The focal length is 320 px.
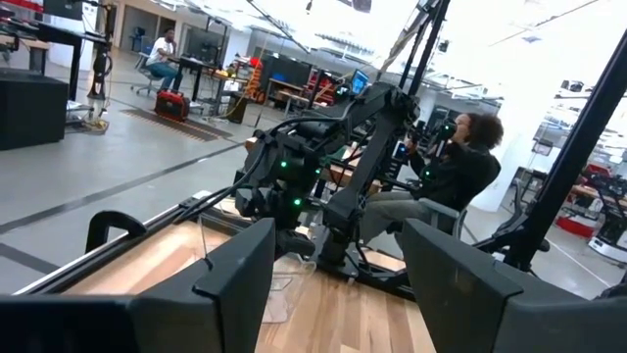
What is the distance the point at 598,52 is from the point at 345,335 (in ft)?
17.046

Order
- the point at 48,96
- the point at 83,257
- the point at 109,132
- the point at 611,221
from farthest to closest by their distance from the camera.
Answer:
1. the point at 611,221
2. the point at 109,132
3. the point at 48,96
4. the point at 83,257

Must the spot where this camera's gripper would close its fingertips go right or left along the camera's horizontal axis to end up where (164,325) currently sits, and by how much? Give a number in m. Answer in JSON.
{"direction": "left", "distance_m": 0.030}

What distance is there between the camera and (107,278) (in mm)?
490

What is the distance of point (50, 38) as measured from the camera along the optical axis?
3.170m

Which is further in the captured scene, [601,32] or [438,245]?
[601,32]

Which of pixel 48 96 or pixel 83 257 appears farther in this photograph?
pixel 48 96

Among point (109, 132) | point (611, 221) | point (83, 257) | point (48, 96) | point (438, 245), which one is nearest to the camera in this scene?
point (438, 245)

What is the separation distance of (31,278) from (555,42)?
5708 mm

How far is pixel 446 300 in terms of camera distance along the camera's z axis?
7.8 cm

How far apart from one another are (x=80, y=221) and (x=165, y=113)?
3361 millimetres

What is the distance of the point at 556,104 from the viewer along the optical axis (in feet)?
14.384

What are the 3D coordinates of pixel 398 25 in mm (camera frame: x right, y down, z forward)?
(1182, -2198, 4504)

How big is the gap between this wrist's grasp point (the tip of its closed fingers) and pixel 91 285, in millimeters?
517

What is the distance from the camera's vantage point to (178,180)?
9.891 feet

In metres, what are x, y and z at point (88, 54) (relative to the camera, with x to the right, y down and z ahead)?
(-2.895, -1.589, 4.002)

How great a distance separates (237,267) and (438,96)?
5175mm

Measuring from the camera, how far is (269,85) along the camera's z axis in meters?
5.113

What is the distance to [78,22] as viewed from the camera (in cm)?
346.0

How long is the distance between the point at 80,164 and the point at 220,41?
3.216m

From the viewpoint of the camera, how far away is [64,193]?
221.6 centimetres

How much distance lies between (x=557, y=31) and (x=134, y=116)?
588.9 cm

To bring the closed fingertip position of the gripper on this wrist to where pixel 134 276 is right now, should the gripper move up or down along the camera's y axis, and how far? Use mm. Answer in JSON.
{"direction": "down", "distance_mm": 140}

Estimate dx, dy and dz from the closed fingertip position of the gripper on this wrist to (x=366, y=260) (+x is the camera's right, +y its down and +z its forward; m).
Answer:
(0.110, 0.171, 0.631)

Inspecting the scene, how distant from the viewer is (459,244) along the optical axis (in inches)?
3.30

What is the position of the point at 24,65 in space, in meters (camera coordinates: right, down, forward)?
(-2.895, -1.129, 3.119)
